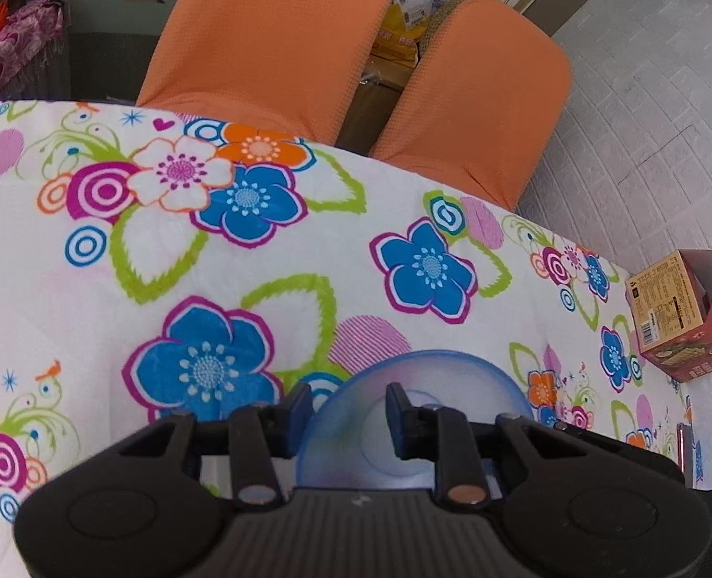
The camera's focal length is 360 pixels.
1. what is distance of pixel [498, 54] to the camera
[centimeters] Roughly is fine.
Estimated at 57 cm.
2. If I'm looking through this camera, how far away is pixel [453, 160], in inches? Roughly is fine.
Close to 29 in.
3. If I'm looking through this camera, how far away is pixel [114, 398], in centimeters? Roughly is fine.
It's 14 cm away.
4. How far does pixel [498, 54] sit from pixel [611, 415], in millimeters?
They're about 669 mm apart.
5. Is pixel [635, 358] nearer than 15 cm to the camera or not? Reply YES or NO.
NO
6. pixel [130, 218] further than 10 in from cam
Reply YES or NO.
NO
